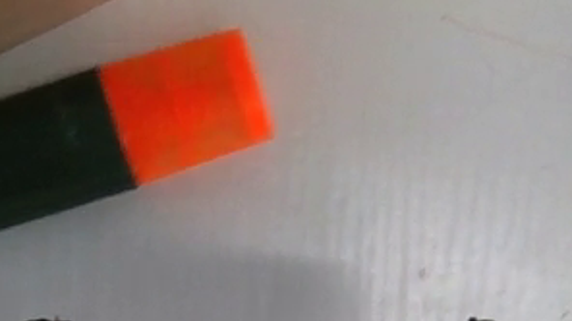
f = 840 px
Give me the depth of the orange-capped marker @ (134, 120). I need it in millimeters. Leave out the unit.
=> 178
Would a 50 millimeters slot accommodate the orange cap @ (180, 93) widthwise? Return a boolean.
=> true
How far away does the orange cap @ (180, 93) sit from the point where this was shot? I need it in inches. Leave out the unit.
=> 7.1
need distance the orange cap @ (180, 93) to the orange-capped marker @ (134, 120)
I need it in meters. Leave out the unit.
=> 0.011
